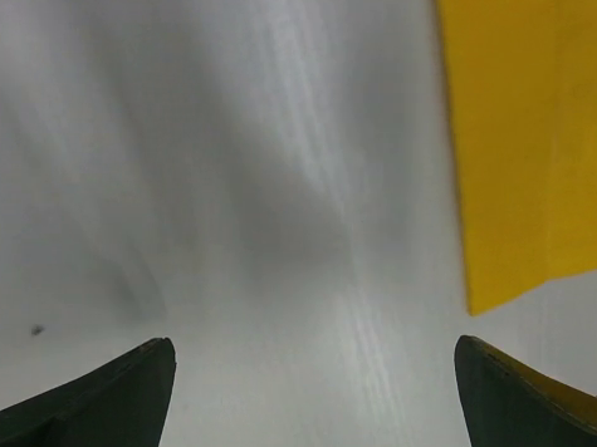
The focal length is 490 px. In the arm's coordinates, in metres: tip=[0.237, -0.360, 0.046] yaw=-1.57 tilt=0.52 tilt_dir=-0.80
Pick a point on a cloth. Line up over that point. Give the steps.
Cloth: pixel (575, 77)
Going straight down, the gripper lands at: (287, 309)
Offset right in the picture ≈ 0.103 m
Offset up in the picture ≈ 0.069 m
Picture right, in the arm's axes = (cos(yaw), sin(yaw)) = (cos(-1.57), sin(-1.57)) = (0.001, -1.000)
Picture up, in the arm's axes = (-sin(yaw), cos(yaw)) = (1.000, 0.001)
Move = offset right × picture right + offset up × picture up = 0.103 × (0.001, -1.000) + 0.069 × (1.000, 0.001) = (0.069, -0.103) m
New position = tip + move = (0.237, -0.360) + (0.069, -0.103) = (0.306, -0.463) m
Distance to move = √(0.069² + (-0.103)²) = 0.124 m
Lined up before the move (within 0.02 m)? 0.124 ≥ 0.02, so no
